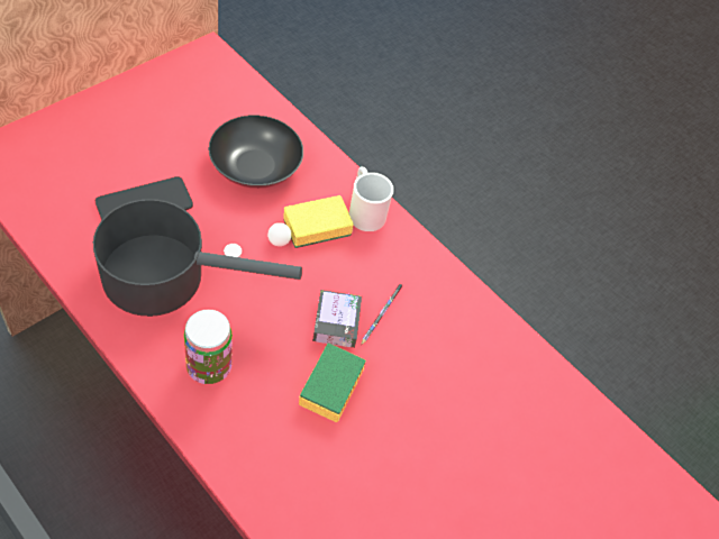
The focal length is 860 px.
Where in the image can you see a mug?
[374,191]

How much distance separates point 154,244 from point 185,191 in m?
0.125

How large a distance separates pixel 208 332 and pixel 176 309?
16.9 centimetres

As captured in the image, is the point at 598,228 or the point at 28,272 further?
the point at 598,228

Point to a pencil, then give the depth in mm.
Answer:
(381,313), 1434 mm

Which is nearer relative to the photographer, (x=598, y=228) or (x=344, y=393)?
(x=344, y=393)

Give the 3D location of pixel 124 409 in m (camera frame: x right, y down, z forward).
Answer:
(-0.542, 0.322, 1.966)

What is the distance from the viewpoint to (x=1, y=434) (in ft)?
6.216

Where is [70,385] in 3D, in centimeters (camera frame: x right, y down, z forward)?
(-67.3, 27.1, 198.2)

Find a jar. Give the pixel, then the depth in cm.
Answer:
[208,346], 123.4 cm

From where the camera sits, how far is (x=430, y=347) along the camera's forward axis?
1.417 metres

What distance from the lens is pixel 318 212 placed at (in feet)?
4.939

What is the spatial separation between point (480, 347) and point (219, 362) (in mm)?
437

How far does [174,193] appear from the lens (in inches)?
59.92

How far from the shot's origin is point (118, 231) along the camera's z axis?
1421 millimetres

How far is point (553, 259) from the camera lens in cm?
238.2

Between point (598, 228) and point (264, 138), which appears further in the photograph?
point (598, 228)

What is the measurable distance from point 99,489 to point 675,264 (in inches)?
64.33

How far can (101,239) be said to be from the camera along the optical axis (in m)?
1.380

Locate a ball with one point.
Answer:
(279,235)

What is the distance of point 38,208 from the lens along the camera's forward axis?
4.842 feet
